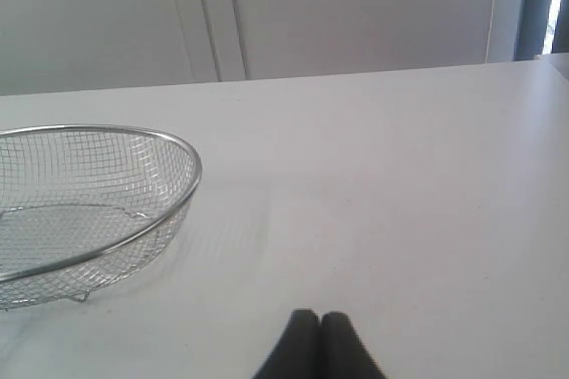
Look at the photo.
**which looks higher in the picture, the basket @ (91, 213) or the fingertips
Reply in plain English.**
In the picture, the basket @ (91, 213) appears higher than the fingertips.

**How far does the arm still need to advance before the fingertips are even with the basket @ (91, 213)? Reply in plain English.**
Along the gripper's pointing direction, the basket @ (91, 213) lies ahead of the fingertips by 32.8 centimeters.

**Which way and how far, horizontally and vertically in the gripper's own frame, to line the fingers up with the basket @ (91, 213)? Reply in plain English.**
The alignment correction needed for the basket @ (91, 213) in the gripper frame is 20.3 centimeters left and 8.2 centimeters down.

